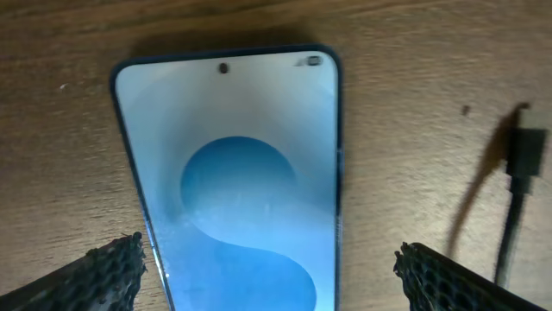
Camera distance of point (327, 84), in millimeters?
90 millimeters
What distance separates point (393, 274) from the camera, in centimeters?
13.2 centimeters
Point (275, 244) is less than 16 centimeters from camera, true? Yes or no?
Yes
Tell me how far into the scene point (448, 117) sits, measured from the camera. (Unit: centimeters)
10.6 centimeters
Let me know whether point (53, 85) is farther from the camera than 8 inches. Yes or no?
No
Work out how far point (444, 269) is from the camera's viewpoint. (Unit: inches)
3.0 inches
